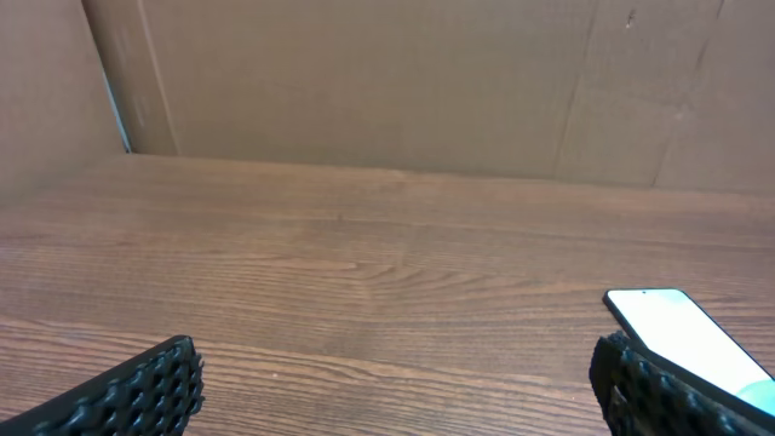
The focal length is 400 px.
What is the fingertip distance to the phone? 336 mm
